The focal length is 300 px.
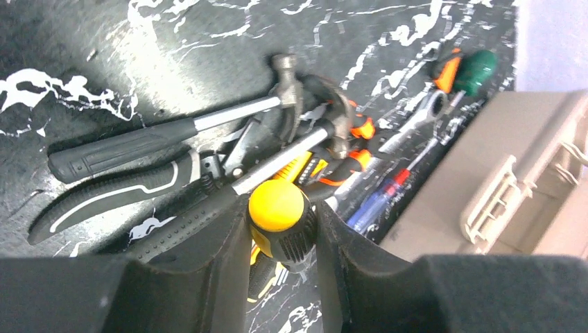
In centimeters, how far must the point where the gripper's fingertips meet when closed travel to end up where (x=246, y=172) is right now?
9.8

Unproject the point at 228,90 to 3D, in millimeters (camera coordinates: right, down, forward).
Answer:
(-42, -55, 211)

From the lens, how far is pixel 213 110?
0.686ft

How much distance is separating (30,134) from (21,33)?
49 mm

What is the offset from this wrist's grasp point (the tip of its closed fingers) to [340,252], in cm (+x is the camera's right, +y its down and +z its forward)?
(1.7, 0.5, -6.8)

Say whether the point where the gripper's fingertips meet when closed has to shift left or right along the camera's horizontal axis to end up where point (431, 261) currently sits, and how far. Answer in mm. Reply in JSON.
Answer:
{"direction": "right", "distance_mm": 20}

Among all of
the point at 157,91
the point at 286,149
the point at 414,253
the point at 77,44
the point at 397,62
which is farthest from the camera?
the point at 414,253

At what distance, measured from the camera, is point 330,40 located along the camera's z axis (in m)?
0.247

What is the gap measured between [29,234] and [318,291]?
28.5 centimetres

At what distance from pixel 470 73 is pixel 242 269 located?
14.60 inches

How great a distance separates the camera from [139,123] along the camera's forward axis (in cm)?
18.4

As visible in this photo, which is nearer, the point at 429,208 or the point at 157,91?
the point at 157,91

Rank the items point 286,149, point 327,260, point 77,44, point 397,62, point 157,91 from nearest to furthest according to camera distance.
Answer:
point 327,260 < point 77,44 < point 157,91 < point 286,149 < point 397,62

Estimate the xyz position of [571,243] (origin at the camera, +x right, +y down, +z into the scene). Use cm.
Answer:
(38.8, 10.2, 40.6)

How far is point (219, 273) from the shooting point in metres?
0.075

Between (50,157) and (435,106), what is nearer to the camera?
(50,157)

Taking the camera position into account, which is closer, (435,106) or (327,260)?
(327,260)

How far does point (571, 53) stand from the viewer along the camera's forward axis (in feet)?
1.344

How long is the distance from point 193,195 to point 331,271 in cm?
15.5

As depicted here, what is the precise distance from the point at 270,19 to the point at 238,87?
52 mm

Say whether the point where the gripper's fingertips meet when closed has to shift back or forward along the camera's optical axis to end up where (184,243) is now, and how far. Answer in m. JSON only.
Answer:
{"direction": "back", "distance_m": 0.061}

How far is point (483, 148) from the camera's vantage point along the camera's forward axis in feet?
1.266

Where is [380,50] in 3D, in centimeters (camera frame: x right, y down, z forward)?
(8.7, -11.3, 28.4)

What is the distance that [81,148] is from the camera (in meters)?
0.164

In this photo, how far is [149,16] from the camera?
0.169 meters

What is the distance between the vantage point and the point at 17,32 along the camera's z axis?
141 mm

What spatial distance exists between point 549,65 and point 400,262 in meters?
0.543
